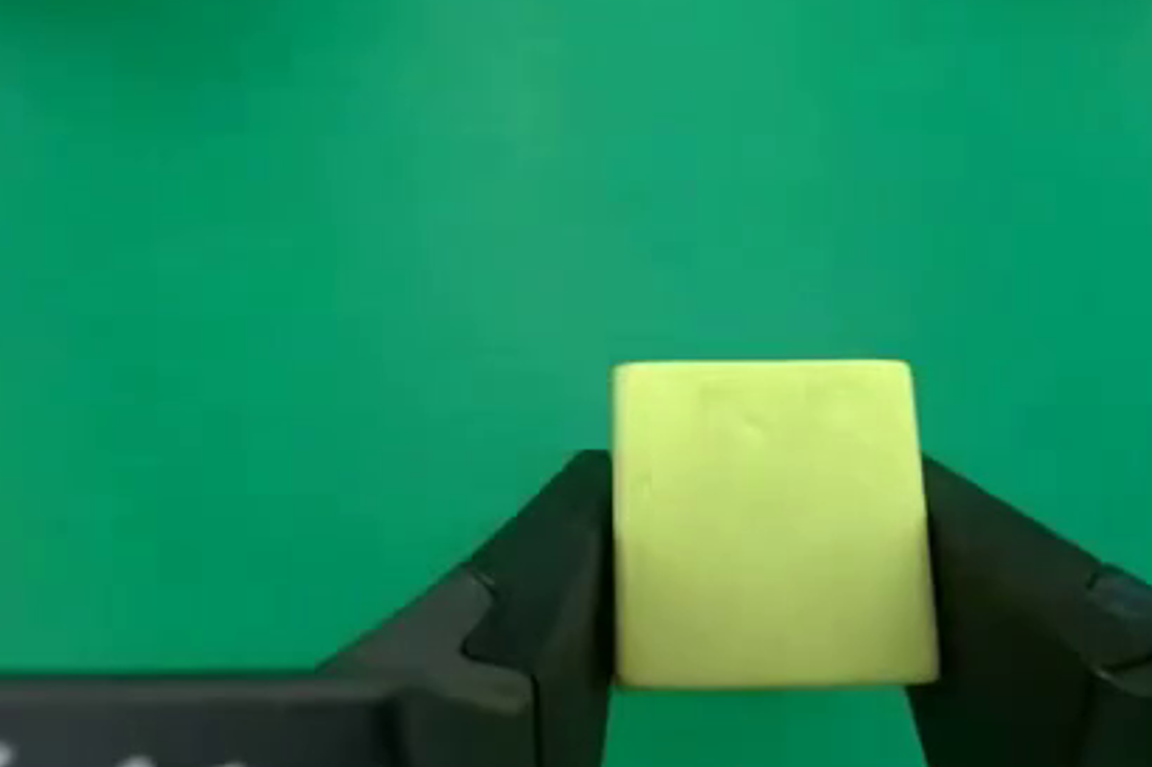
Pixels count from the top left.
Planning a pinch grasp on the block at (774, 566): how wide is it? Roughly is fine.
Something like 3 cm.

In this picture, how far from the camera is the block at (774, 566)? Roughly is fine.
Close to 8 cm.

